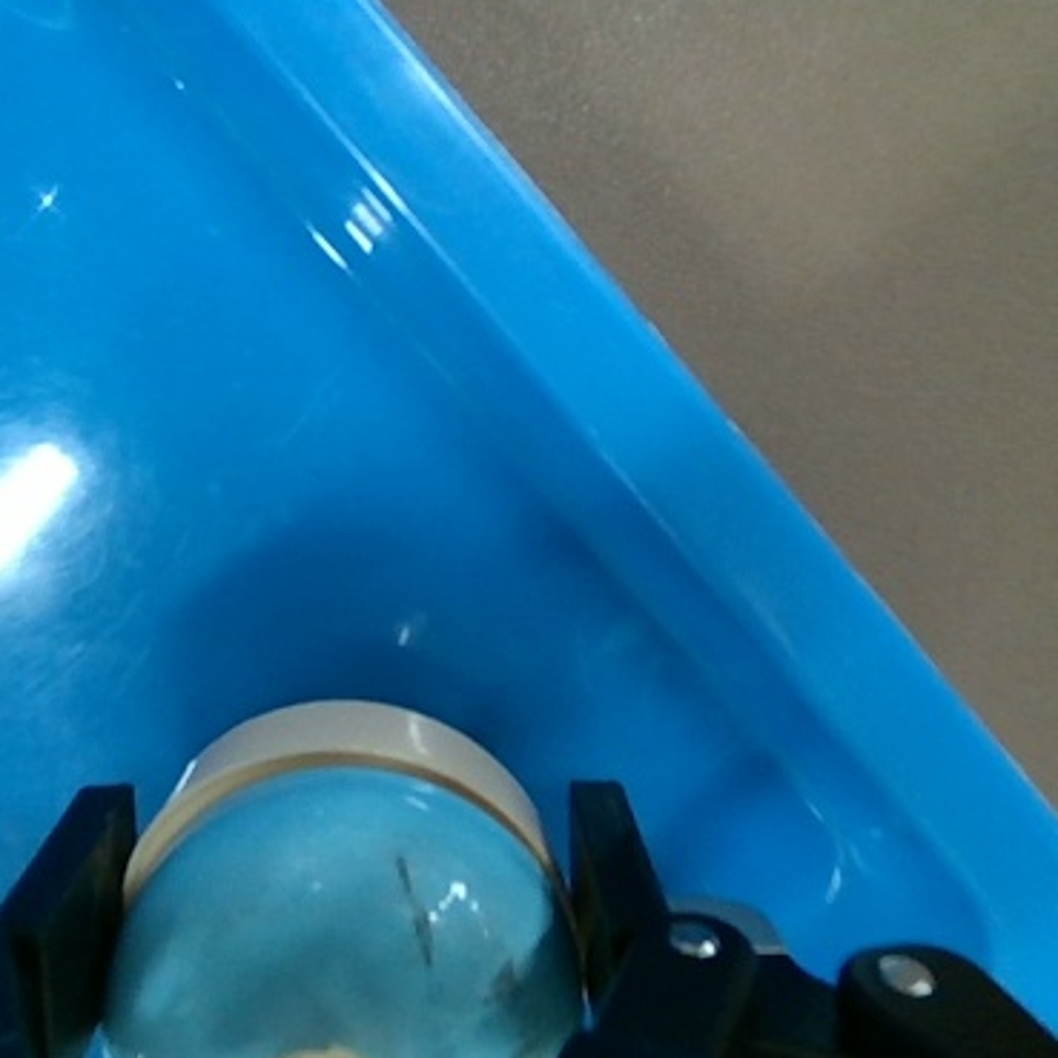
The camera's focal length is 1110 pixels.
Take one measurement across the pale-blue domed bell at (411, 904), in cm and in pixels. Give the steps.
Real span: about 5.5 cm
Opposite edges: (124, 904), (569, 904)
Apparent span = 569 - 124 = 445 px
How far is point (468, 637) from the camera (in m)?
0.163
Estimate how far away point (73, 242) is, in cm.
15.8
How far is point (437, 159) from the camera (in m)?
0.127
